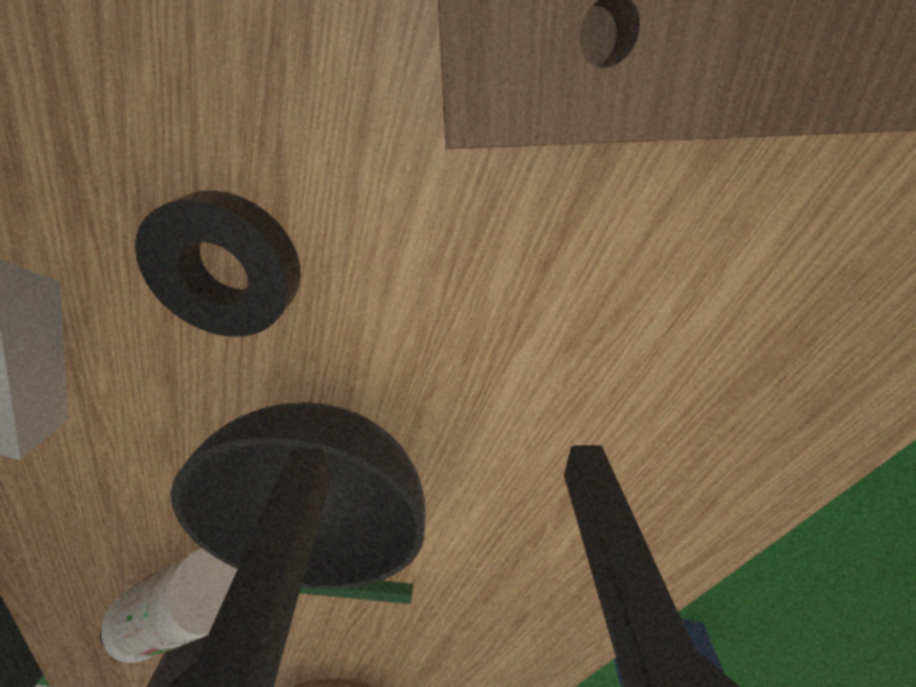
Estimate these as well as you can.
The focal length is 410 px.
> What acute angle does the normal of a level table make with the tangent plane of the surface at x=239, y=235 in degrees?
90
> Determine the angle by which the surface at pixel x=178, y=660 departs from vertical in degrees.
0
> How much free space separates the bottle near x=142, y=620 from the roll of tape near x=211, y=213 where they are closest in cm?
22.8
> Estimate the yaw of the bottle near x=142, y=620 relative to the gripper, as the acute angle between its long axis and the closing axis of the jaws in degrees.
36
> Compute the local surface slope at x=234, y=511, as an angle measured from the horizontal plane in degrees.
70
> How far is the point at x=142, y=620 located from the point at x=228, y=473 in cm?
17.4
